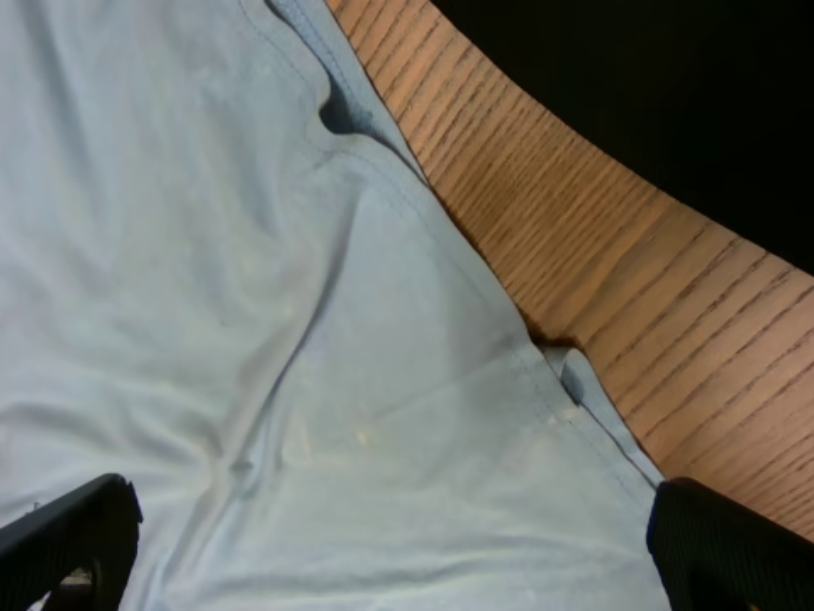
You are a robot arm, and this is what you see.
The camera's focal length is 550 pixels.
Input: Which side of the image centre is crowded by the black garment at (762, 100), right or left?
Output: right
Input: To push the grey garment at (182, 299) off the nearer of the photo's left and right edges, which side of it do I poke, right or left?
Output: right
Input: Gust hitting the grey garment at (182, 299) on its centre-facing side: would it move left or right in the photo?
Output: left
